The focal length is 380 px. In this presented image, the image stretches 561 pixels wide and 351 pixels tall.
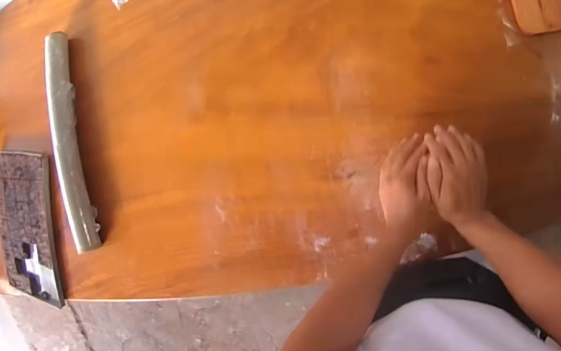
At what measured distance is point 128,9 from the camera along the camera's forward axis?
79.8 centimetres

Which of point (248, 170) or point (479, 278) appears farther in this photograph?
point (248, 170)

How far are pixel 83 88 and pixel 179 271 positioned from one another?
499mm

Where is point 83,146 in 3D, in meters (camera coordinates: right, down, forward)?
(-0.507, -0.050, 0.874)

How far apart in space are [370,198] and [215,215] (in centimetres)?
31.2

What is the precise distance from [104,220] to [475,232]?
2.581ft

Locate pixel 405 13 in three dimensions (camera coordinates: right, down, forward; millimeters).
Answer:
(227, -307, 648)

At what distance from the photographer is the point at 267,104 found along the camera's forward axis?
0.73m

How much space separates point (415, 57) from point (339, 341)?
1.665 ft

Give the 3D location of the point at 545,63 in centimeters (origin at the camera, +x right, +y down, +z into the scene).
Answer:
(49.6, -20.9, 57.3)

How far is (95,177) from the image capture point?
863 millimetres

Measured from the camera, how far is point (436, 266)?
1.763 feet

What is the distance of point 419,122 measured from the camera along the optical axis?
2.147 feet

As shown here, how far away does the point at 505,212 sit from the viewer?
2.020 ft

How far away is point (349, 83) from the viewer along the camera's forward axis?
2.241ft

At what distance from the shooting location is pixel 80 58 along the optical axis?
2.844ft

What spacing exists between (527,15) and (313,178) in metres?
0.52

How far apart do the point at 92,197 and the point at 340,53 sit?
26.74 inches

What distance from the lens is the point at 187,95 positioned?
782 millimetres
